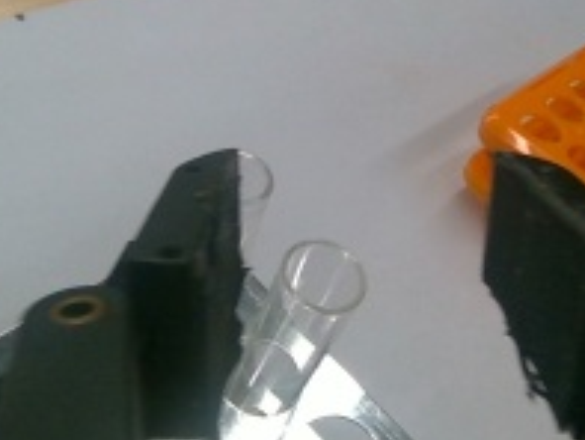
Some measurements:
additional distance the point at (405,227) beyond the point at (461,423) = 56 millimetres
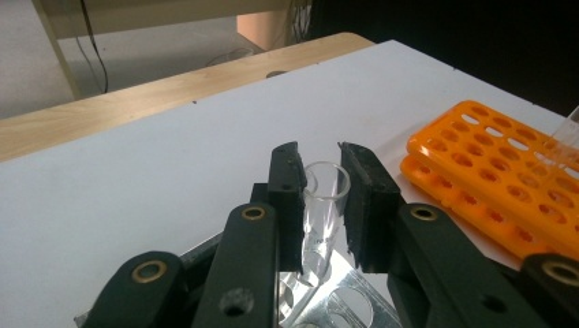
additional distance the point at (200,110) beyond the steel rack @ (342,308) = 144 millimetres
